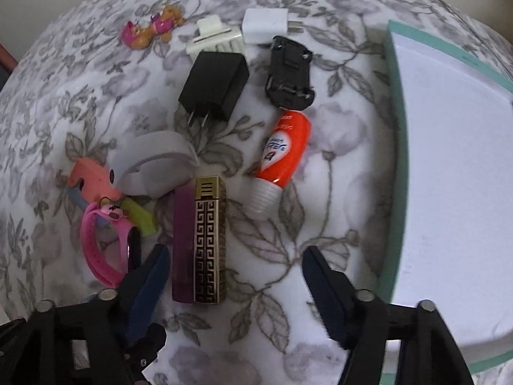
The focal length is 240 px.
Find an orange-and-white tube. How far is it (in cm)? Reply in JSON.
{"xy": [283, 151], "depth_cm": 14.2}
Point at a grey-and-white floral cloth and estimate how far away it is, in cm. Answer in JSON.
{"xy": [258, 352], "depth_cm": 12.7}
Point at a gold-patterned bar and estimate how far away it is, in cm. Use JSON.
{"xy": [209, 269], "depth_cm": 13.2}
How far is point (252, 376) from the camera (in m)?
0.121
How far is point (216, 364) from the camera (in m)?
0.128
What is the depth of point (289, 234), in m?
0.147
